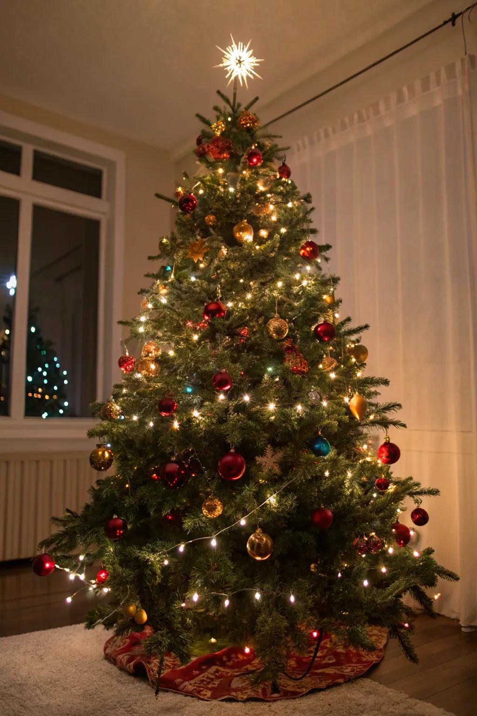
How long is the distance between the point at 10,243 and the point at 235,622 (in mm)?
3173

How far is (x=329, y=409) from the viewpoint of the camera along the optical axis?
1938mm

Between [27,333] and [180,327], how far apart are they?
2.20m

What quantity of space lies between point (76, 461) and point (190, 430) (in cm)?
228

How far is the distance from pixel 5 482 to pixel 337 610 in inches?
101

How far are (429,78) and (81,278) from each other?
2775mm

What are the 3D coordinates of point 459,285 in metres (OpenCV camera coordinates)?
(1.01, -0.33, 2.63)

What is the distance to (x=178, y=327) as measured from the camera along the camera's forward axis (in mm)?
2215

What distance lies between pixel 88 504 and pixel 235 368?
730 mm

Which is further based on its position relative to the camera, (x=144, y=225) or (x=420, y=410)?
(x=144, y=225)

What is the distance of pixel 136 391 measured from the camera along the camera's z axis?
85.1 inches

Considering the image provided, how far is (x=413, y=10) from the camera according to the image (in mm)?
2969

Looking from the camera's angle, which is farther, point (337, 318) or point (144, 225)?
point (144, 225)

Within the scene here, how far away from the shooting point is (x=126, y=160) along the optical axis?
14.6ft

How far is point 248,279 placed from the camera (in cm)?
219

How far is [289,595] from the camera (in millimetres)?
1725

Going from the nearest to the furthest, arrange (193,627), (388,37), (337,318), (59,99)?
(193,627) → (337,318) → (388,37) → (59,99)

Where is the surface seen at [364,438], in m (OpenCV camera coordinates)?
(0.46, 0.30, 2.12)

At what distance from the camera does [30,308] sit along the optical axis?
4102 mm

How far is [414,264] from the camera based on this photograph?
9.36ft

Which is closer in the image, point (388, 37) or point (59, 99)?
point (388, 37)

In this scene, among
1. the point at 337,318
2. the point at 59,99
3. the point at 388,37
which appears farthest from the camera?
the point at 59,99

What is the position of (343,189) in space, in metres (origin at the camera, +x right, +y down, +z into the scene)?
(0.59, -0.95, 3.26)
